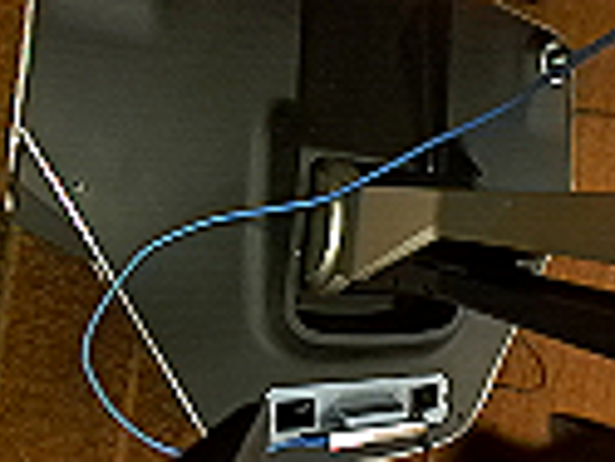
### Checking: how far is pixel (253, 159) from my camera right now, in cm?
41.5

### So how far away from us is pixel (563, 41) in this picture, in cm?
59.3

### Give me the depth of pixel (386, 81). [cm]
52.0

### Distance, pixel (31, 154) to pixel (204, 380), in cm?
22.8

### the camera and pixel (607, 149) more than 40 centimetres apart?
Yes

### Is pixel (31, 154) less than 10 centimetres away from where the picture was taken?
No

